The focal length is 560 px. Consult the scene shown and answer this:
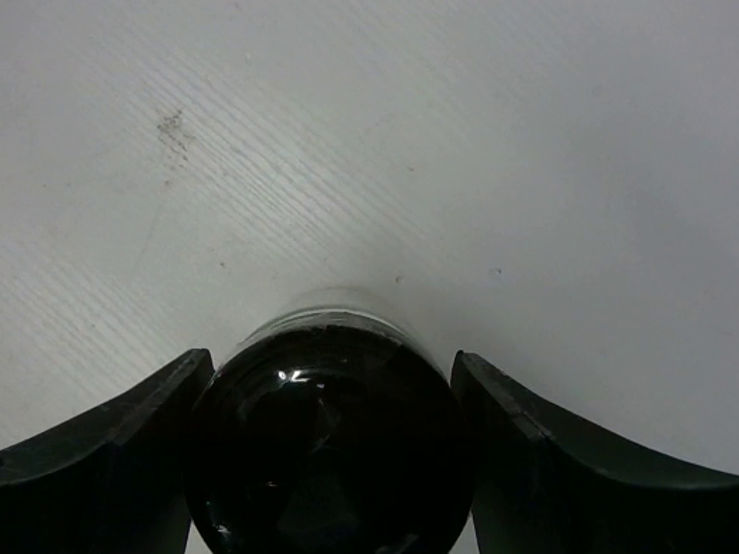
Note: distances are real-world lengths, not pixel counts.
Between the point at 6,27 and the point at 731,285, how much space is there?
309 millimetres

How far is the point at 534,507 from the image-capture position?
87mm

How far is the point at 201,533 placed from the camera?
107 millimetres

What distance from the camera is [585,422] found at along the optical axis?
9.3cm

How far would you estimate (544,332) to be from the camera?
228 millimetres

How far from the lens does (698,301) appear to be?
0.760 ft

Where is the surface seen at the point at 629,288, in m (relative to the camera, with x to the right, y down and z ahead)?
(0.104, 0.005, 0.230)

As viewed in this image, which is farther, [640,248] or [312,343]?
[640,248]

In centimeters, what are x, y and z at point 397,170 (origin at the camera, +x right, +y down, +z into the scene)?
(1.1, -4.2, 22.3)

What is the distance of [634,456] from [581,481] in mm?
14

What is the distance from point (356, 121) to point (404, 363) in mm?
138

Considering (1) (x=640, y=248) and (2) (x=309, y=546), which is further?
(1) (x=640, y=248)

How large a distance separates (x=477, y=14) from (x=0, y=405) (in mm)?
248

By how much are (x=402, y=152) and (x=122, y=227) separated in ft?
0.380

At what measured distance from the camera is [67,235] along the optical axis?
0.215 meters

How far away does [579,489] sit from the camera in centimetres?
7.1

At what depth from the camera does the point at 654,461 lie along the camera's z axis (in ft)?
0.256

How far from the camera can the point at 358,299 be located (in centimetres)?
22.1

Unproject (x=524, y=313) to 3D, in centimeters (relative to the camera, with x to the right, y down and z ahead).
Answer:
(6.2, 1.5, 22.7)

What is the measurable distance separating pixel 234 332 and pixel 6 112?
12.7cm

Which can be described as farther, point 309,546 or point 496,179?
point 496,179
